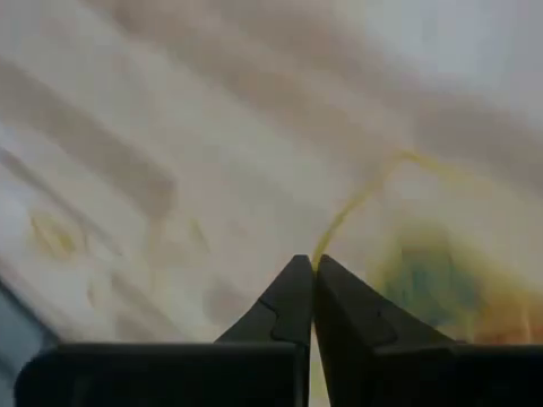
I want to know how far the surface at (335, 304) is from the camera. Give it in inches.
3.0 in
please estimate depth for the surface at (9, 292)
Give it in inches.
16.9 in
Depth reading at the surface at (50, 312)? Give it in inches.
16.0 in
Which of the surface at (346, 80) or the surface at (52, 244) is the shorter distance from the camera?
the surface at (346, 80)
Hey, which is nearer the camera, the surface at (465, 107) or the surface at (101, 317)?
the surface at (465, 107)
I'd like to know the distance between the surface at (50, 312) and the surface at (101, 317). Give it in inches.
3.0 in
